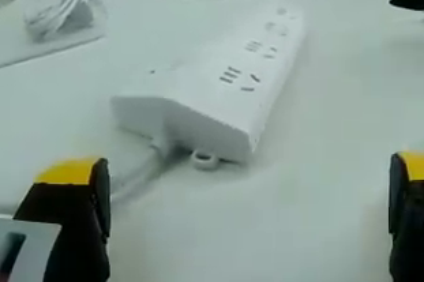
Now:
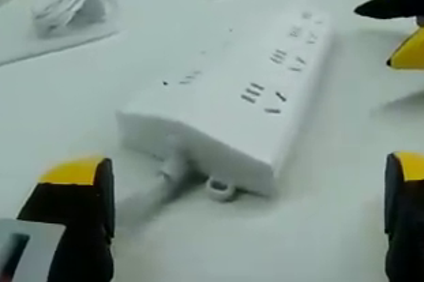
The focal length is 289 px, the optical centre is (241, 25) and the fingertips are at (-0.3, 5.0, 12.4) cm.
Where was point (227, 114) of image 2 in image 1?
[208, 92]
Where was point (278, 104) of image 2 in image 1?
[253, 84]
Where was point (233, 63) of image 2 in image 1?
[213, 53]
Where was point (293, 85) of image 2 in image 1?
[267, 69]
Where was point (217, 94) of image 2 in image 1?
[199, 77]
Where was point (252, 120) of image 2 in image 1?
[230, 97]
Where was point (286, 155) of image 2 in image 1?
[263, 131]
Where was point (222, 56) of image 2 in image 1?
[203, 48]
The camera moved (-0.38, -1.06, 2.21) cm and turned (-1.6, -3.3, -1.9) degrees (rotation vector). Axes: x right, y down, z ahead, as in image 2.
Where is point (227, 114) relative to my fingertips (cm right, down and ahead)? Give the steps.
In image 1: (208, 92)
Lens distortion: small
With the camera's turn undone = (208, 92) rotated by (1.6, 3.3, 1.9) degrees = (223, 82)
Parallax in y = 82 − 114 = -32 px
Pixels from centre = 82 − 25 = 57 px
Depth = (focal length × move down − pixels from centre × move ahead) / parallax = (289 × (-1.06) − 57 × 2.21) / (-32) = (-306.34 − 125.97) / (-32) = -432.31 / (-32) = 13.5 cm
Right of the camera = (x − centre x) × depth / focal length = (227 − 241) × 13.5 / 289 = -0.7 cm
Down from the camera = (y − centre y) × depth / focal length = (114 − 25) × 13.5 / 289 = 4.2 cm
Offset = (right, down, depth) − fingertips = (-0.7, 4.2, 13.5) − (-0.3, 5.0, 12.4) = (-0.4, -0.8, 1.1) cm
Would closing now pinch that exact spot? maybe
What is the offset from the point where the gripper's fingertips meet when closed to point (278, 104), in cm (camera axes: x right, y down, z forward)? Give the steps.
In image 1: (253, 84)
Lens distortion: small
With the camera's turn undone = (253, 84) rotated by (1.6, 3.3, 1.9) degrees = (268, 76)
Parallax in y = 76 − 104 = -28 px
Pixels from centre = 76 − 25 = 51 px
Depth = (focal length × move down − pixels from centre × move ahead) / parallax = (289 × (-1.06) − 51 × 2.21) / (-28) = (-306.34 − 112.71) / (-28) = -419.05 / (-28) = 15.0 cm
Right of the camera = (x − centre x) × depth / focal length = (278 − 241) × 15.0 / 289 = 1.9 cm
Down from the camera = (y − centre y) × depth / focal length = (104 − 25) × 15.0 / 289 = 4.1 cm
Offset = (right, down, depth) − fingertips = (1.9, 4.1, 15.0) − (-0.3, 5.0, 12.4) = (2.2, -0.9, 2.6) cm
Would closing now pinch that exact spot? no
